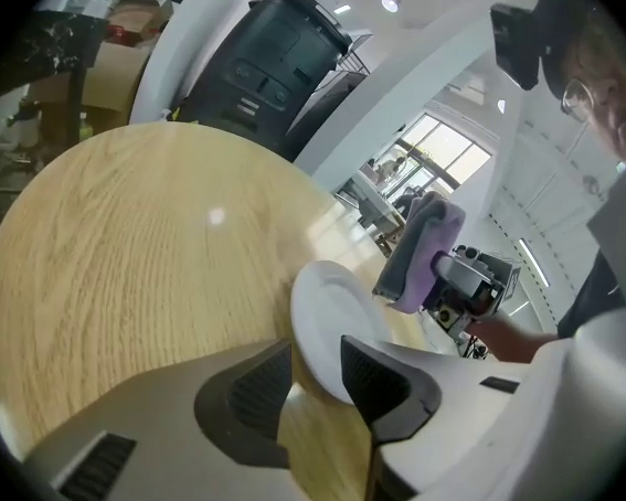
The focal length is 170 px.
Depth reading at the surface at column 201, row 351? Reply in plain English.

Looks like 9.7 cm.

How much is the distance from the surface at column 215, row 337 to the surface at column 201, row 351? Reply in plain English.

It's about 1.5 cm.

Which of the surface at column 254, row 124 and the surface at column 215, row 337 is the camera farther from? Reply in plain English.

That would be the surface at column 254, row 124.

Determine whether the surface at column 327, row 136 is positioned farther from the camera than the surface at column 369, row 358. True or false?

true

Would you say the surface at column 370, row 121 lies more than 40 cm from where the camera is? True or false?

true

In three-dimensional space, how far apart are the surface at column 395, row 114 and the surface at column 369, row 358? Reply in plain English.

Around 92.8 cm, point to point.

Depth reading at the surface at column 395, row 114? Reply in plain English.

I'd say 59.1 cm.

